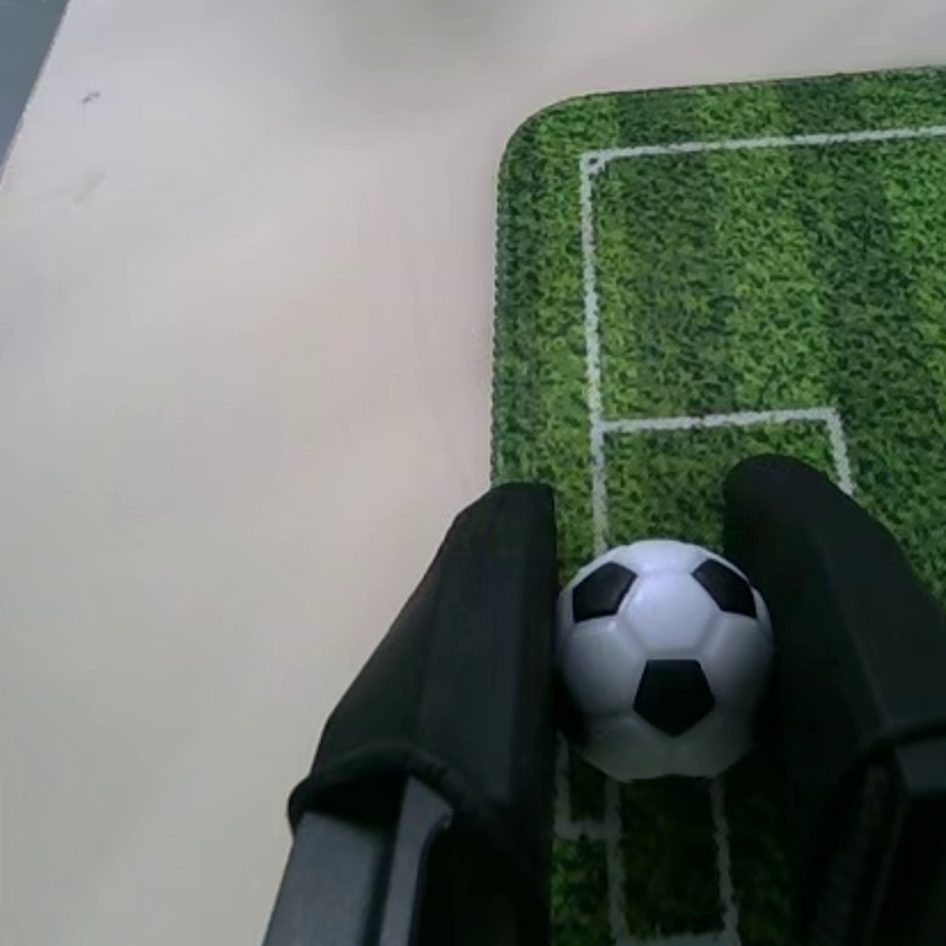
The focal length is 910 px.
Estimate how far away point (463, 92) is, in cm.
14.4
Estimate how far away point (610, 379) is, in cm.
11.3
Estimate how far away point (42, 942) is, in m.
0.09
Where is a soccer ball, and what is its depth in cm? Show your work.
Position in the image: (665, 651)
Edges: (659, 538), (672, 774)
Span in the image = sqrt((672 - 659)^2 + (774 - 538)^2) = 236 px
Physical span ≈ 2.0 cm
Depth = focal length * physical span / span in the image = 910 * 2.0 / 236 = 7.7 cm
